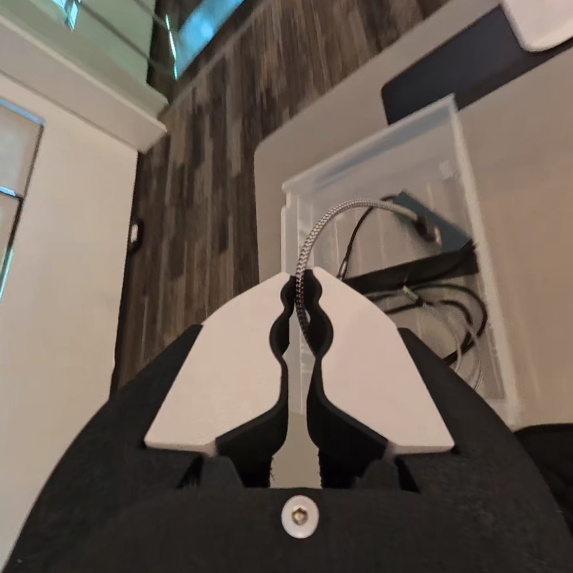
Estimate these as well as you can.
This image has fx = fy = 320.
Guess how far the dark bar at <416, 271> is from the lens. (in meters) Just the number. 0.329
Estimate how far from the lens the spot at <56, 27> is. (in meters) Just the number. 2.560
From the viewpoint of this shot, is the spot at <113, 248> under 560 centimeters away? Yes
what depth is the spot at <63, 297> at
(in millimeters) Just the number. 2344
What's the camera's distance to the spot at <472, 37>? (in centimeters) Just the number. 40.3
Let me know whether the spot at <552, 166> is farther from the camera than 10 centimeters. Yes
